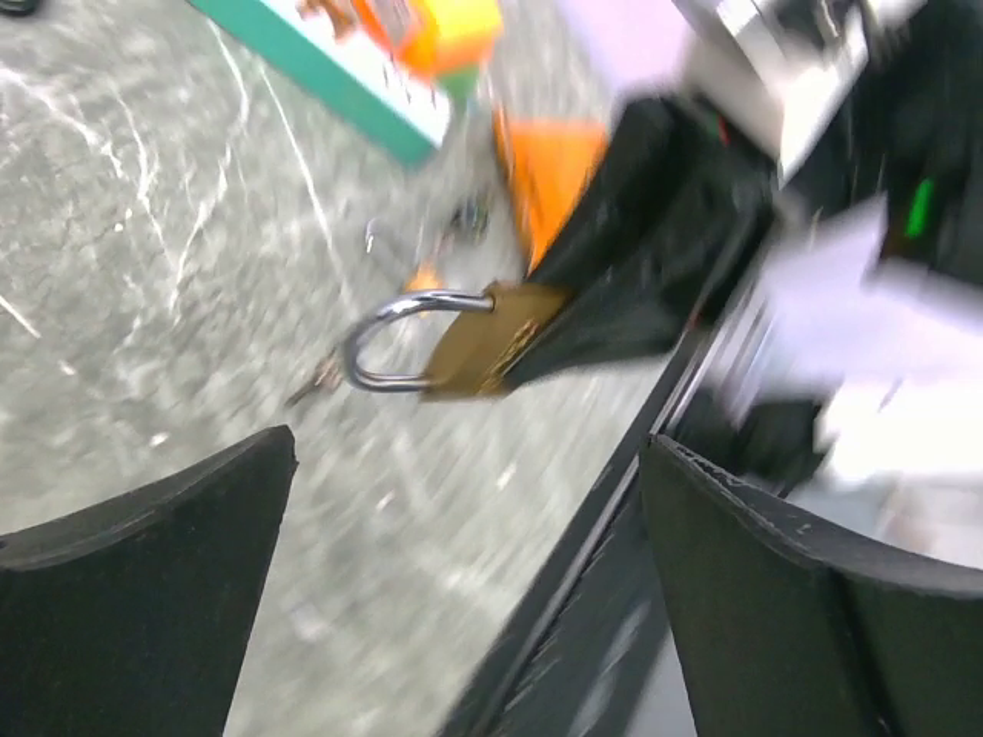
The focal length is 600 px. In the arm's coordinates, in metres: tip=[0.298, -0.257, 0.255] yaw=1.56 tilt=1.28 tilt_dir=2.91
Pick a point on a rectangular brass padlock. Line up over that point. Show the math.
Rectangular brass padlock: pixel (483, 344)
Spot straight below the gripper: (226, 512)
Error right in the image ≈ 0.049 m
Error up in the image ≈ 0.058 m
Image right, in the arm's axes = (cos(yaw), sin(yaw)) = (cos(1.56), sin(1.56)) = (0.011, 1.000)
Image up, in the arm's axes = (-sin(yaw), cos(yaw)) = (-1.000, 0.011)
Move = error right · image right + error up · image up = 0.049 · (0.011, 1.000) + 0.058 · (-1.000, 0.011) = (-0.057, 0.050) m
Target = tip + move = (0.298, -0.257) + (-0.057, 0.050) = (0.241, -0.207) m
Distance to move = √((-0.057)² + 0.050²) = 0.076 m
Lined up to begin with (within 0.02 m)? 0.076 ≥ 0.02, so no
